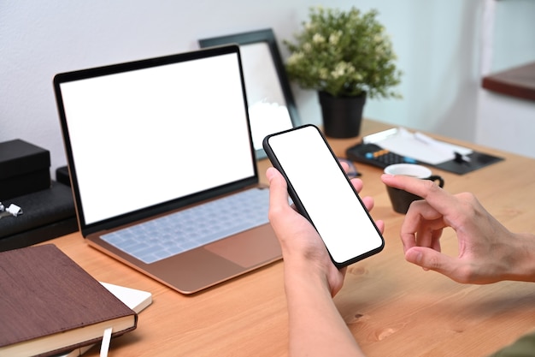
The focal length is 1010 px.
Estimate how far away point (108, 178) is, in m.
1.175
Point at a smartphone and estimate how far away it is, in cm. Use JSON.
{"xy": [324, 193], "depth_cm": 103.7}
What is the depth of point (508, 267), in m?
1.023
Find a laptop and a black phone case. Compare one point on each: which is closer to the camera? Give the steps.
Laptop: pixel (167, 166), depth ≈ 122.7 cm
Black phone case: pixel (298, 201), depth ≈ 101.3 cm
Depths: 101.3 < 122.7
Answer: black phone case
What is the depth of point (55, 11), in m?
1.259
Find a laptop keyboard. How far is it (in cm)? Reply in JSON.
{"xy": [193, 226], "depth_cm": 120.0}
